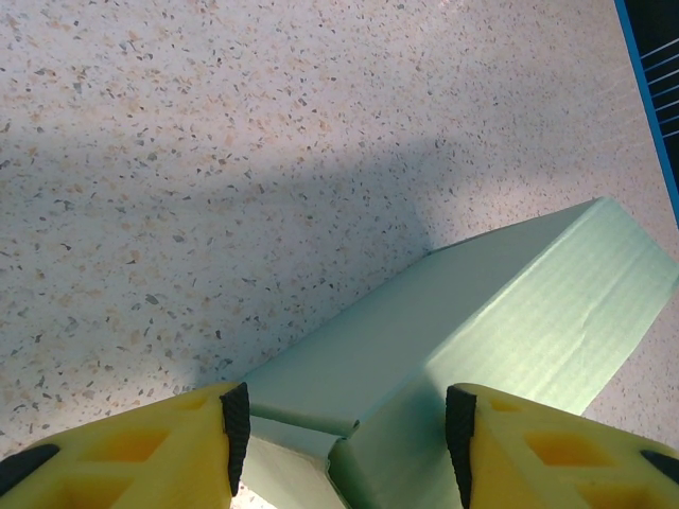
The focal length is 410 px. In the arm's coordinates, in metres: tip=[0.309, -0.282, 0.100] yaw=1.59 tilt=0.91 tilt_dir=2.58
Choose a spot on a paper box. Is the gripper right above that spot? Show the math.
Paper box: pixel (532, 310)
Going straight down, the gripper lands at: (345, 405)
Gap right in the picture ≈ 0.055 m
Gap up in the picture ≈ 0.024 m
Picture right, in the arm's axes = (cos(yaw), sin(yaw)) = (cos(1.59), sin(1.59)) = (-0.019, 1.000)
Picture up, in the arm's axes = (-sin(yaw), cos(yaw)) = (-1.000, -0.019)
Move = gap right × picture right + gap up × picture up = 0.055 × (-0.019, 1.000) + 0.024 × (-1.000, -0.019) = (-0.025, 0.055) m
New position = tip + move = (0.309, -0.282) + (-0.025, 0.055) = (0.284, -0.227) m
Distance to move = √((-0.025)² + 0.055²) = 0.060 m
Lined up (within 0.02 m)? 0.060 ≥ 0.02, so no
